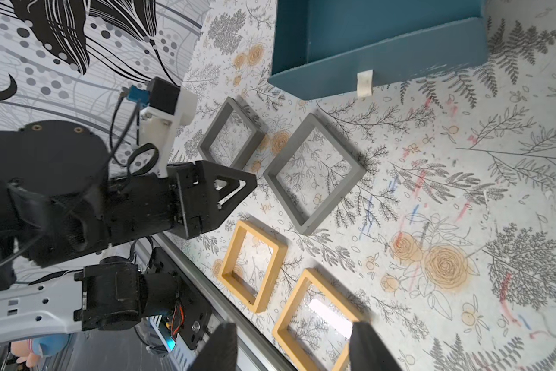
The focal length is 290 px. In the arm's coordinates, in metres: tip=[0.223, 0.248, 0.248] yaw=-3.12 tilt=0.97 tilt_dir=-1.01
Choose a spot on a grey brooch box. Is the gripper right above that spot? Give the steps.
Grey brooch box: at (309, 222)
Where the gripper would land: (441, 299)
Gap right in the picture ≈ -0.137 m
Gap up in the picture ≈ 0.078 m
Picture right, in the arm's axes = (cos(yaw), sin(yaw)) = (cos(-3.12), sin(-3.12)) = (-1.000, -0.022)
Picture up, in the arm's axes = (-sin(yaw), cos(yaw)) = (0.022, -1.000)
Move = gap right * picture right + gap up * picture up = -0.137 * (-1.000, -0.022) + 0.078 * (0.022, -1.000) = (0.139, -0.075) m
Goal = tip + move = (0.223, 0.248) + (0.139, -0.075) = (0.362, 0.173) m
Distance to move = sqrt(0.139^2 + (-0.075)^2) = 0.158 m
Lined up (within 0.02 m)? 0.158 >= 0.02, so no
